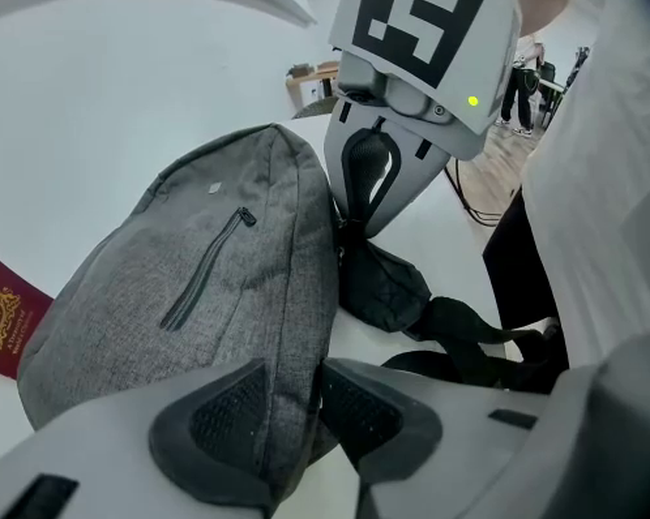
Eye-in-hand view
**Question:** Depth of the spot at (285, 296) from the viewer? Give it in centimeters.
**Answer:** 12.6 centimeters

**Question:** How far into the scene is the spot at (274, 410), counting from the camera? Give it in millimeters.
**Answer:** 100 millimeters

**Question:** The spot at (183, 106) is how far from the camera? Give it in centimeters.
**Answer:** 42.8 centimeters

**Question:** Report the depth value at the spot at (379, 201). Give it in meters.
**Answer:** 0.155 meters

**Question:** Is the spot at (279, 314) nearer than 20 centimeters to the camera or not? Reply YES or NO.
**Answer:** YES

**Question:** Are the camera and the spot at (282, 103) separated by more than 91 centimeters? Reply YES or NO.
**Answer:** YES

